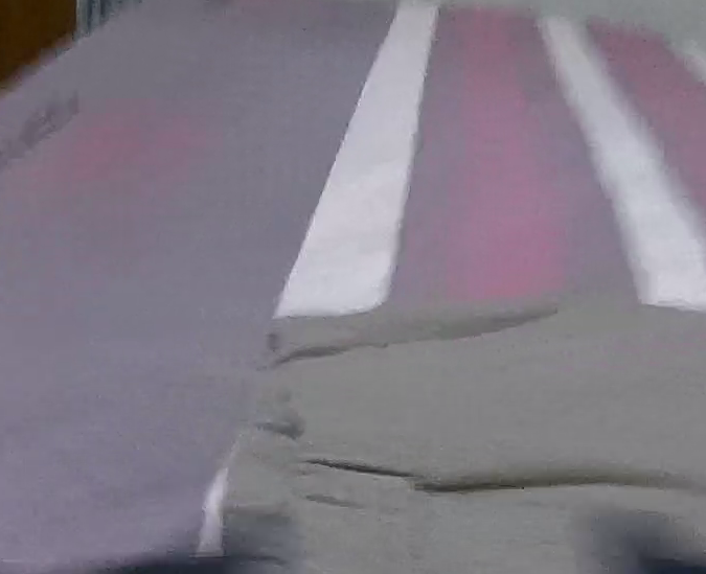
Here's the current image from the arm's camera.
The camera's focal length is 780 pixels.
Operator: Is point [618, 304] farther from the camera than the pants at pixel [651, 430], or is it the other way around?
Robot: Point [618, 304]
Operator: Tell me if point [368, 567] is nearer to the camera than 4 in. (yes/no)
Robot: No
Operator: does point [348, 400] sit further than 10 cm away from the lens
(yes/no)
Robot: Yes
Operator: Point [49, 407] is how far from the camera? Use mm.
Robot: Approximately 317 mm
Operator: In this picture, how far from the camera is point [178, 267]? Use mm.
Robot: Approximately 425 mm
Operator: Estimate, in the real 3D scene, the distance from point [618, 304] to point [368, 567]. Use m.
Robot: Approximately 0.235 m
